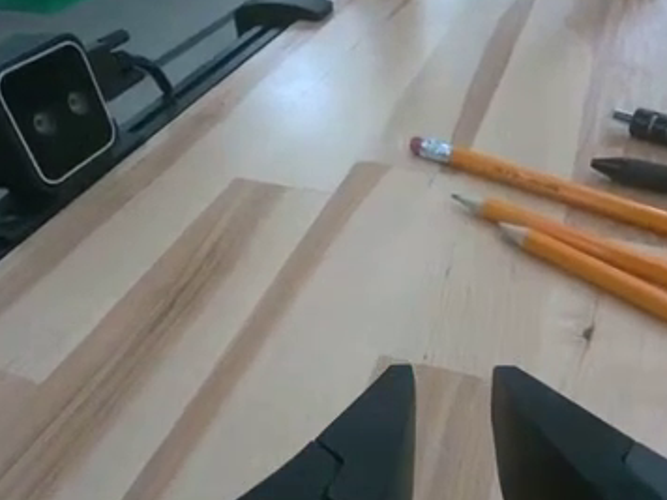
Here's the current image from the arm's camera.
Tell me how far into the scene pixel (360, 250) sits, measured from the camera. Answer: 214 mm
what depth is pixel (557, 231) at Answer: 206 mm
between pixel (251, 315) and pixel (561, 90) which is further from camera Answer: pixel (561, 90)
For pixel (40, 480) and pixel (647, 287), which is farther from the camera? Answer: pixel (647, 287)
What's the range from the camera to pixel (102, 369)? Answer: 180 mm
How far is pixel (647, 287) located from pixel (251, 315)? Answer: 123 mm
